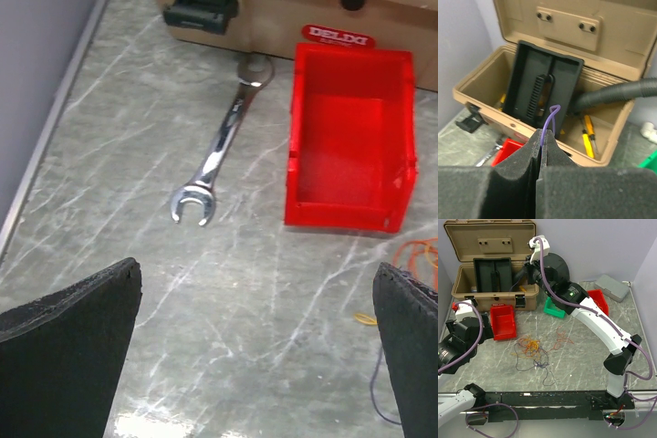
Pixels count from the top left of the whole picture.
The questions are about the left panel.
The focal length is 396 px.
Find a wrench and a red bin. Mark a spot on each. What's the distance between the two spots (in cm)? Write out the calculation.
Wrench: at (217, 156), depth ≈ 44.8 cm
Red bin: at (351, 147), depth ≈ 45.7 cm
Difference in the image plane ≈ 15.5 cm
Depth difference = 45.7 - 44.8 = 0.9 cm
Straight-line distance = sqrt(difference in the image plane^2 + depth difference^2) = sqrt(15.5^2 + 0.9^2) = 15.5 cm
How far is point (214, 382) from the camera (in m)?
0.40
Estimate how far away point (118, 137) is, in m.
0.46
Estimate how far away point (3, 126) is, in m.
0.43
